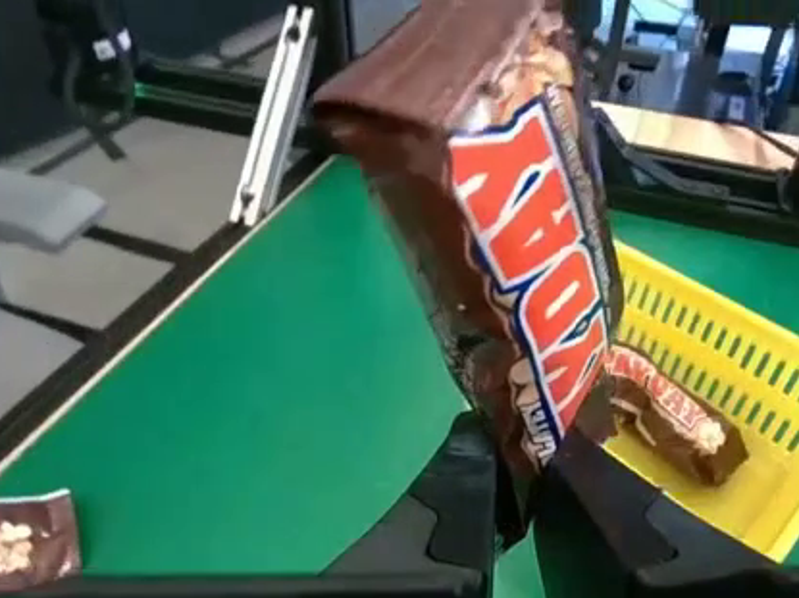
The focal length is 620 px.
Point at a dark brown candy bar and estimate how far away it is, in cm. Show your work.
Pixel: (684, 425)
Opposite edges: (645, 442), (688, 392)
Apparent size = sqrt((688 - 645)^2 + (442 - 392)^2) = 66 px
Real size: about 2.8 cm
Distance = focal length * real size / apparent size = 620 * 2.8 / 66 = 26.3 cm
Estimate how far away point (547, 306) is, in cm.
8.2
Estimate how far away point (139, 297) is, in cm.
35.2
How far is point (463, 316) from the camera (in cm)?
8.0
